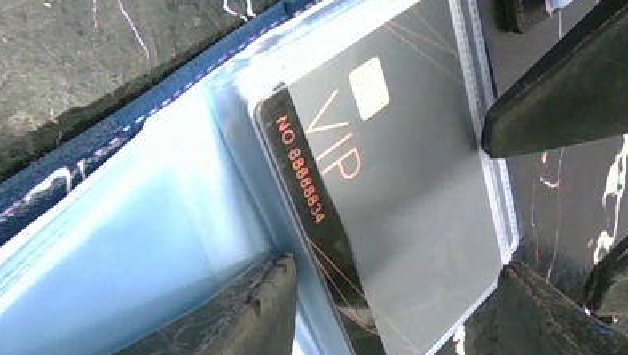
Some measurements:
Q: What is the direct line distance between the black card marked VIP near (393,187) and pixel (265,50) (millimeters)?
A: 44 millimetres
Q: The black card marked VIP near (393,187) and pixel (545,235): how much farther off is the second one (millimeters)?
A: 95 millimetres
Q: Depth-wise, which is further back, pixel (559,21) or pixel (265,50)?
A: pixel (559,21)
